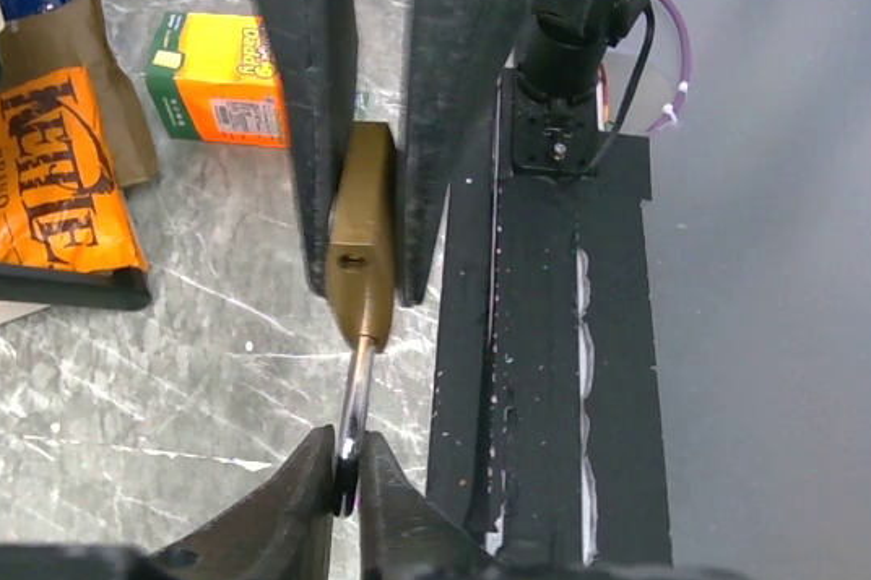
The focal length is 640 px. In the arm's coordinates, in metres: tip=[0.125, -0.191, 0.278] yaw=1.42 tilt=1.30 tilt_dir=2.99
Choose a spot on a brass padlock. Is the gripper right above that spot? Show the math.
Brass padlock: at (364, 236)
Spot straight below the gripper: (348, 445)
Offset right in the picture ≈ 0.005 m
Offset up in the picture ≈ 0.023 m
Picture right, in the arm's axes = (cos(yaw), sin(yaw)) = (cos(1.42), sin(1.42)) = (0.150, 0.989)
Picture up, in the arm's axes = (-sin(yaw), cos(yaw)) = (-0.989, 0.150)
Move = offset right × picture right + offset up × picture up = 0.005 × (0.150, 0.989) + 0.023 × (-0.989, 0.150) = (-0.022, 0.008) m
Goal = tip + move = (0.125, -0.191) + (-0.022, 0.008) = (0.103, -0.183) m
Length of the move = √((-0.022)² + 0.008²) = 0.023 m
Lined up (within 0.02 m)? 0.023 ≥ 0.02, so no
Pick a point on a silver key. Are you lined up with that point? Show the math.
Silver key: at (358, 390)
Spot straight below the gripper: (348, 445)
Offset right in the picture ≈ 0.003 m
Offset up in the picture ≈ 0.006 m
Picture right, in the arm's axes = (cos(yaw), sin(yaw)) = (cos(1.42), sin(1.42)) = (0.150, 0.989)
Picture up, in the arm's axes = (-sin(yaw), cos(yaw)) = (-0.989, 0.150)
Move = offset right × picture right + offset up × picture up = 0.003 × (0.150, 0.989) + 0.006 × (-0.989, 0.150) = (-0.005, 0.004) m
Goal = tip + move = (0.125, -0.191) + (-0.005, 0.004) = (0.120, -0.187) m
Length of the move = √((-0.005)² + 0.004²) = 0.006 m
Lined up (within 0.02 m)? 0.006 < 0.02, so yes
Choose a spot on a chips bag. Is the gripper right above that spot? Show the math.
Chips bag: at (18, 203)
Spot straight below the gripper: (348, 445)
Offset right in the picture ≈ -0.235 m
Offset up in the picture ≈ 0.221 m
Picture right, in the arm's axes = (cos(yaw), sin(yaw)) = (cos(1.42), sin(1.42)) = (0.150, 0.989)
Picture up, in the arm's axes = (-sin(yaw), cos(yaw)) = (-0.989, 0.150)
Move = offset right × picture right + offset up × picture up = -0.235 × (0.150, 0.989) + 0.221 × (-0.989, 0.150) = (-0.254, -0.199) m
Goal = tip + move = (0.125, -0.191) + (-0.254, -0.199) = (-0.129, -0.390) m
Length of the move = √((-0.254)² + (-0.199)²) = 0.323 m
Lined up (within 0.02 m)? 0.323 ≥ 0.02, so no
